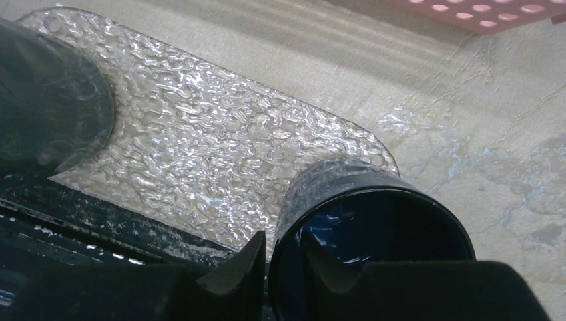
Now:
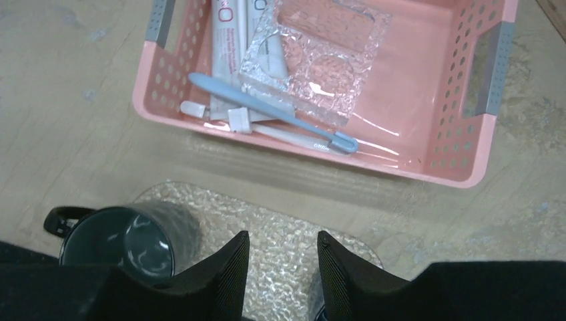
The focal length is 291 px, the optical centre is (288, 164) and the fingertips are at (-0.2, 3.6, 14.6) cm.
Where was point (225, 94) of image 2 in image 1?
out of view
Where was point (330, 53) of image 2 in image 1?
out of view
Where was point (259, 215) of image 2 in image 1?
[214, 79]
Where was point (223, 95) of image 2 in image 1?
out of view
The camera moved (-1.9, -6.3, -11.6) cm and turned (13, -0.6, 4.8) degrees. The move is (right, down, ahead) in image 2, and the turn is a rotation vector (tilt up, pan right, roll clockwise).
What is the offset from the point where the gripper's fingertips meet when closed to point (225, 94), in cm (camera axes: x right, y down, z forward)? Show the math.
In image 1: out of view, so can't triangulate
Depth ≈ 29.0 cm
Right of the camera = (x − centre x) × depth / focal length = (225 − 288) × 29.0 / 291 = -6.3 cm
Down from the camera = (y − centre y) × depth / focal length = (94 − 164) × 29.0 / 291 = -7.0 cm
From the fingertips = (right, down, depth) − fingertips = (-6.3, -7.0, 29.0) − (-0.2, 3.6, 14.6) = (-6.1, -10.6, 14.4) cm
Between the fingers? no
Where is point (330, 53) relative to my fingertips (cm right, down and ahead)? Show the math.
In image 1: out of view, so can't triangulate
Depth ≈ 24.0 cm
Right of the camera = (x − centre x) × depth / focal length = (330 − 288) × 24.0 / 291 = 3.5 cm
Down from the camera = (y − centre y) × depth / focal length = (53 − 164) × 24.0 / 291 = -9.2 cm
From the fingertips = (right, down, depth) − fingertips = (3.5, -9.2, 24.0) − (-0.2, 3.6, 14.6) = (3.7, -12.8, 9.4) cm
Between the fingers? no
